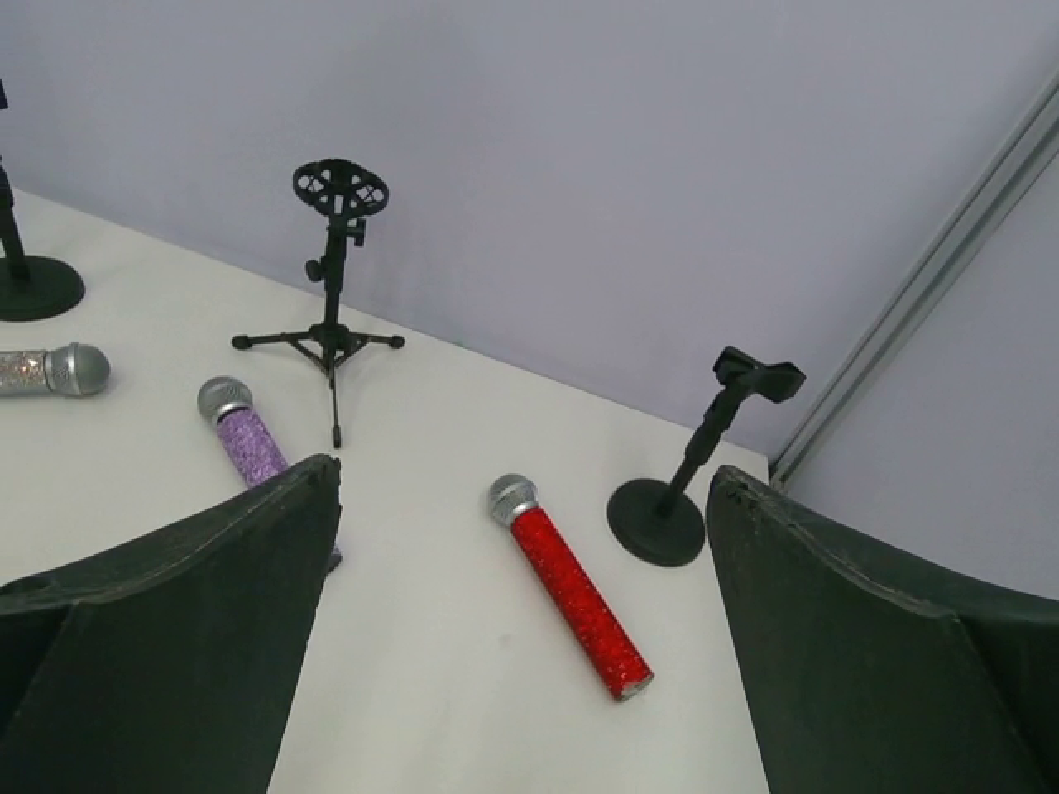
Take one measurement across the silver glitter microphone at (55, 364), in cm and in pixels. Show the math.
Physical size ≈ 4.0 cm
Edges: (55, 349), (55, 392)
Size in pixels = 392 - 349 = 43 px
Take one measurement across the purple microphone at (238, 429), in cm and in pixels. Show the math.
Physical size ≈ 3.9 cm
Edges: (221, 438), (261, 418)
Size in pixels = √((261 - 221)² + (438 - 418)²) = 45 px
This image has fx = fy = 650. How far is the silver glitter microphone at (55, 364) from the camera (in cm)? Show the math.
Depth = focal length · physical size / size in pixels = 650 · 4.0 / 43 = 60.5 cm
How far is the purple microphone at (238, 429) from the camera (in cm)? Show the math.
Depth = focal length · physical size / size in pixels = 650 · 3.9 / 45 = 56.3 cm
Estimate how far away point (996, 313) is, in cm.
55.8
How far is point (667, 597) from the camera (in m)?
0.631
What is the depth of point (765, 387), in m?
0.560
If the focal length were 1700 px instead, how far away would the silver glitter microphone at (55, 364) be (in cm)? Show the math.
Depth = focal length · physical size / size in pixels = 1700 · 4.0 / 43 = 158.1 cm
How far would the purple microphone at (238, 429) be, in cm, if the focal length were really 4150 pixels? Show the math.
Depth = focal length · physical size / size in pixels = 4150 · 3.9 / 45 = 359.7 cm
